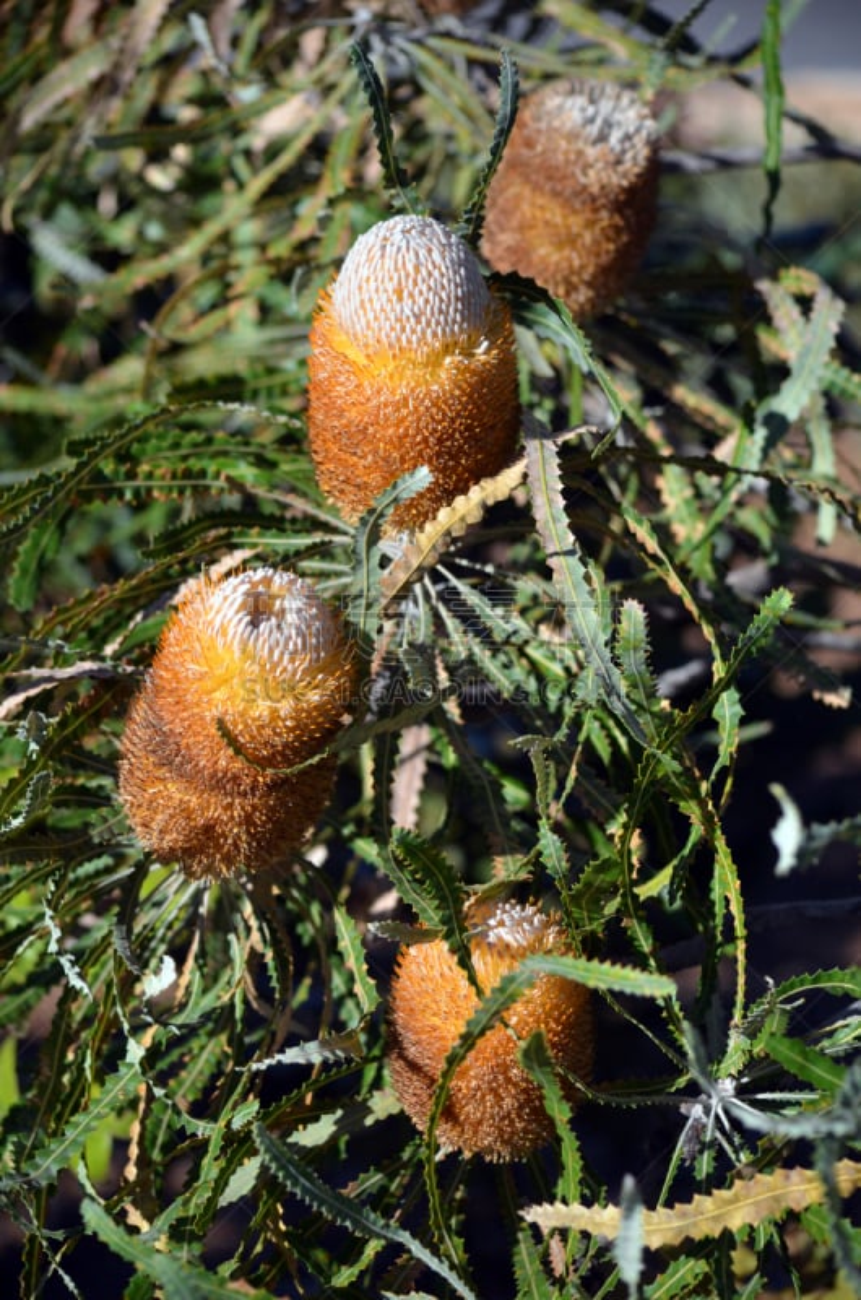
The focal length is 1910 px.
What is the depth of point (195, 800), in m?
0.68
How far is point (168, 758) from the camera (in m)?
0.67
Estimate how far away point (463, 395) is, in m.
0.68
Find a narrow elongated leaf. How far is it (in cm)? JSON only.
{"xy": [575, 580], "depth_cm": 67.0}
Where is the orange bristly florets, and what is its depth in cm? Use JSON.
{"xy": [410, 372], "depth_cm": 67.3}
